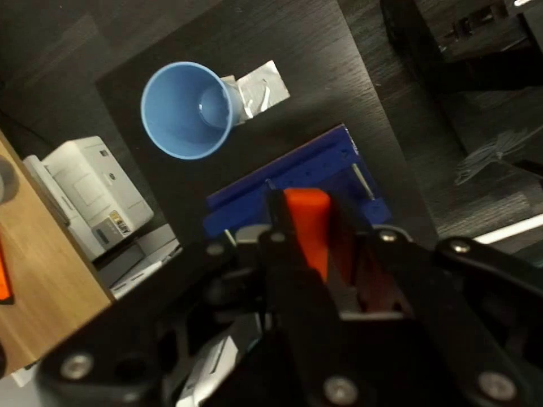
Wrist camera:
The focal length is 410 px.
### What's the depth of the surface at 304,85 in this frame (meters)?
around 0.487 m

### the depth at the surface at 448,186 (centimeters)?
around 136.2 cm

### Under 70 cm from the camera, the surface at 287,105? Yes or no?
yes

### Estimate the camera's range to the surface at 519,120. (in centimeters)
around 126.8 cm

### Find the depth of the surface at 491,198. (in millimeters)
around 1347 mm

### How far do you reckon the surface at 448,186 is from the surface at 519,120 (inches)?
around 10.4 in

